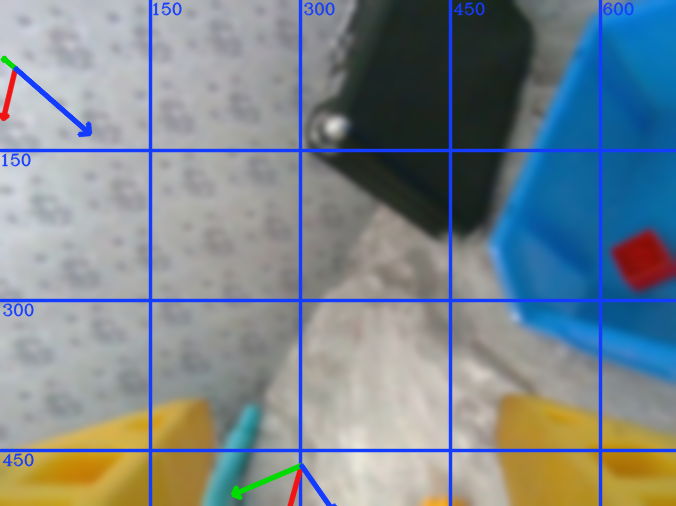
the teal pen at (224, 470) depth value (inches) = 24.2
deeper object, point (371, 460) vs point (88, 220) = point (88, 220)
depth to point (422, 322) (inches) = 19.7
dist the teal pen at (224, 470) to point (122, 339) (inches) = 8.8
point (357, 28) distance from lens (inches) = 16.8
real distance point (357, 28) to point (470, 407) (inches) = 14.2
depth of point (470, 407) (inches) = 16.1
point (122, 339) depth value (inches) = 24.8
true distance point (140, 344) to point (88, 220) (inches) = 7.1
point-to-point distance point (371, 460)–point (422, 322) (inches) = 5.9
